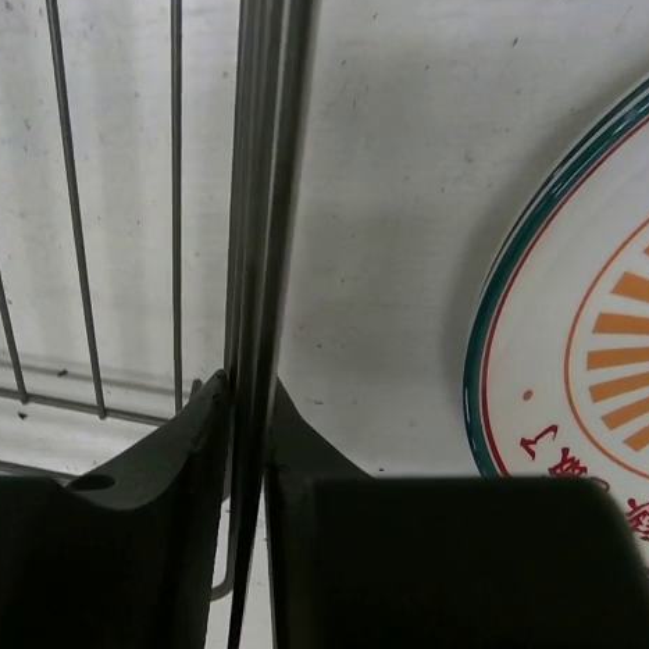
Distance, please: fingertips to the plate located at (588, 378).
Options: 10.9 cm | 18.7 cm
10.9 cm

